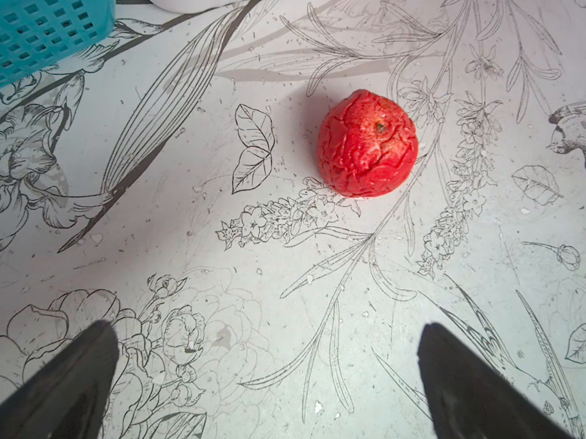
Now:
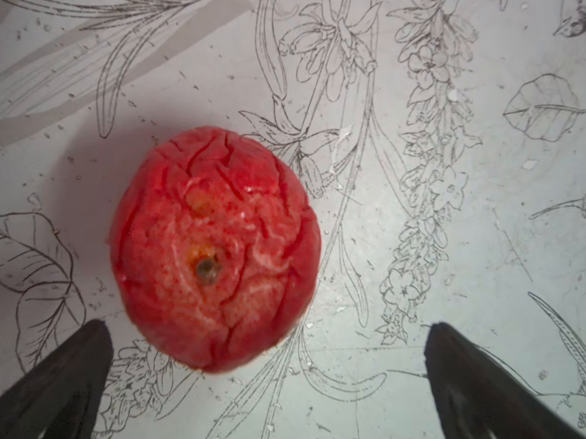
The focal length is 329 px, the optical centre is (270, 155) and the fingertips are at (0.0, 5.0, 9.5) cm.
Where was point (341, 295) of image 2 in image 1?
[400, 230]
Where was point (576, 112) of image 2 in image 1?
[557, 195]
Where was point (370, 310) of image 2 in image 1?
[415, 248]
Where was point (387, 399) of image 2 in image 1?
[414, 310]
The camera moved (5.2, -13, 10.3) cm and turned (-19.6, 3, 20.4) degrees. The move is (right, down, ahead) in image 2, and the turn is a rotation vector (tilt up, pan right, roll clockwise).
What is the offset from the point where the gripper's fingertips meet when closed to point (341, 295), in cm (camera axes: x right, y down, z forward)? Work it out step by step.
Same point in image 1: (400, 230)
Lens distortion: small
Corrected for the turn = (400, 230) rotated by (19.6, -3, -20.4) degrees = (379, 72)
Disparity in y = 72 - 295 = -223 px
Pixels from centre = 72 - 155 = -83 px
Depth = (focal length * move down - pixels from centre * move ahead) / disparity = (329 * (-13) - (-83) * 10.3) / (-223) = (-4277 - (-854.9)) / (-223) = -3422.1 / (-223) = 15.3 cm
Right of the camera ≈ 3.3 cm
Down from the camera ≈ 6.1 cm
Offset = (right, down, depth) - fingertips = (3.3, 6.1, 15.3) - (0.0, 5.0, 9.5) = (3.3, 1.1, 5.8) cm
Is that point where the fingertips would close? no
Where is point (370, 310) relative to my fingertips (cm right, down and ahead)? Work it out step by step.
Same point in image 1: (415, 248)
Lens distortion: small
Corrected for the turn = (415, 248) rotated by (19.6, -3, -20.4) degrees = (396, 83)
Disparity in y = 83 - 310 = -227 px
Pixels from centre = 83 - 155 = -72 px
Depth = (focal length * move down - pixels from centre * move ahead) / disparity = (329 * (-13) - (-72) * 10.3) / (-227) = (-4277 - (-741.6)) / (-227) = -3535.4 / (-227) = 15.6 cm
Right of the camera ≈ 4.8 cm
Down from the camera ≈ 6.9 cm
Offset = (right, down, depth) - fingertips = (4.8, 6.9, 15.6) - (0.0, 5.0, 9.5) = (4.8, 1.9, 6.1) cm
Is that point where the fingertips would close? no
